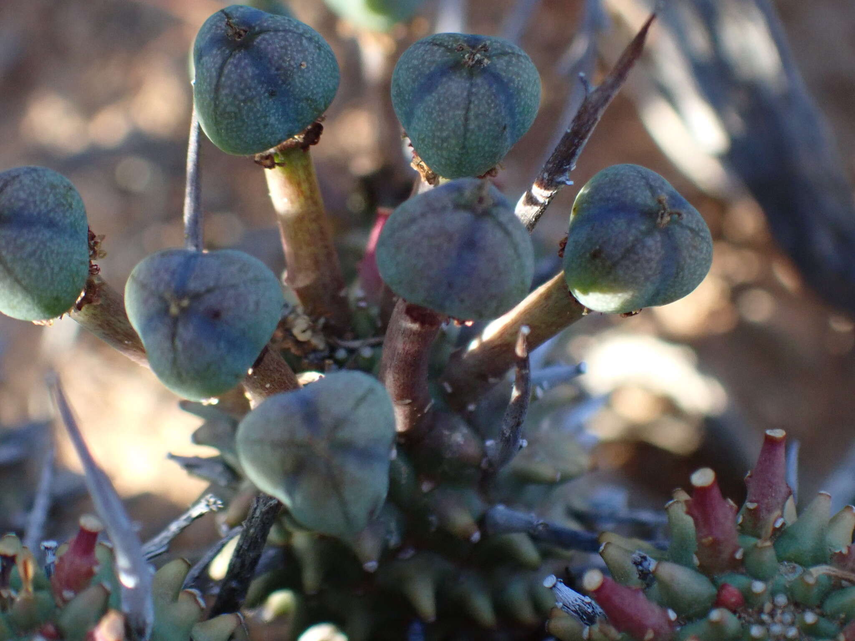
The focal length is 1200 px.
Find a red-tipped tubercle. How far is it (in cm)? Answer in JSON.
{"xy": [767, 486], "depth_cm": 5.8}
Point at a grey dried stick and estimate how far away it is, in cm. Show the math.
Pixel: (577, 135)
Edge pixels: (522, 222), (654, 13)
Size in pixels = √((654 - 522)² + (222 - 13)²) = 247 px
Physical size ≈ 1.1 cm
Distance from the camera = focal length × physical size / size in pixels = 1200 × 1.1 / 247 = 5.3 cm
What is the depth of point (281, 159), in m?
0.060
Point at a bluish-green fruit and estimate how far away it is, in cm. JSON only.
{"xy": [323, 450], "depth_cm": 4.7}
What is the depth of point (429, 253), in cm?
4.8
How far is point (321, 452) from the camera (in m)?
0.047
